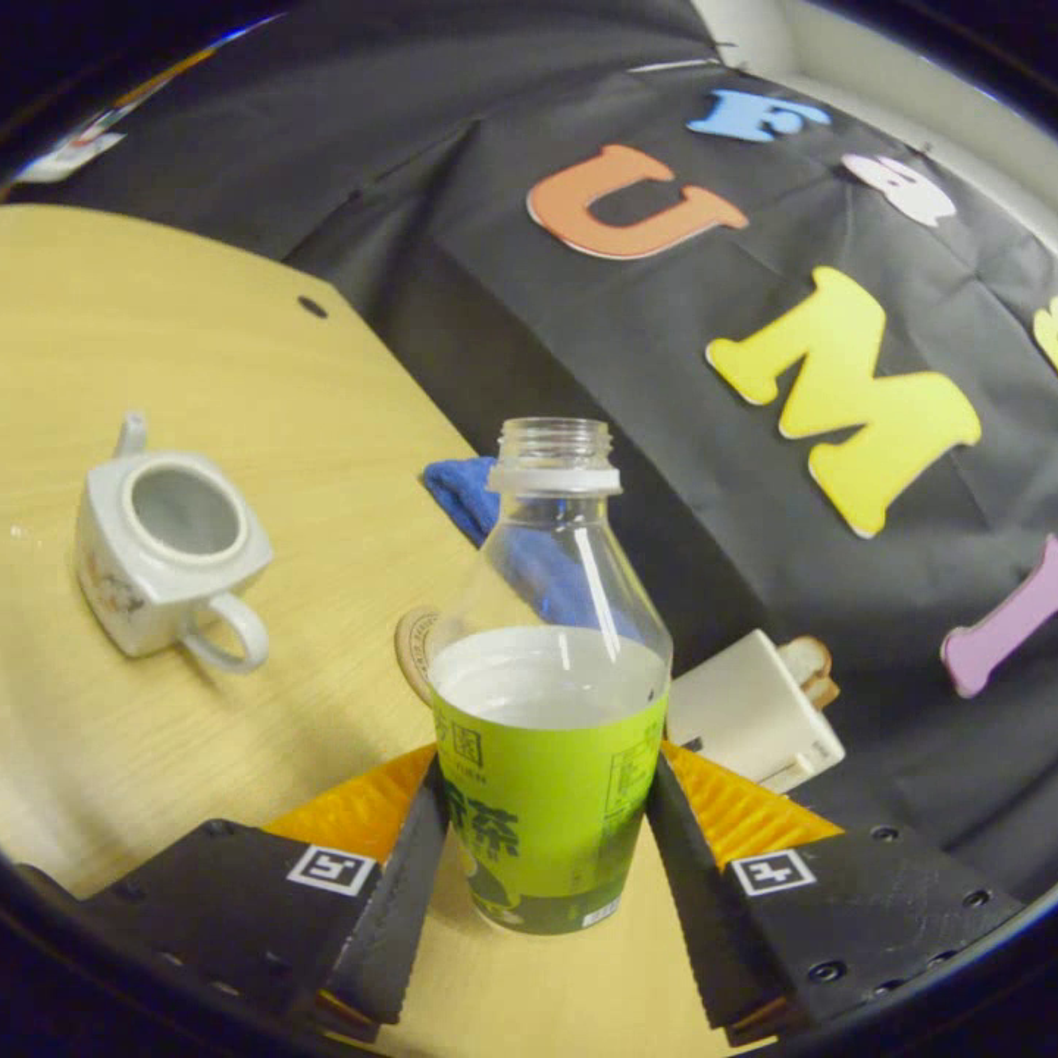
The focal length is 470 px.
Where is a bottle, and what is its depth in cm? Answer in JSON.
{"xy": [547, 644], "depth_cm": 9.6}
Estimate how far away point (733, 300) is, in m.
0.59
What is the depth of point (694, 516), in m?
0.62
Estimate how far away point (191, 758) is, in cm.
12.2
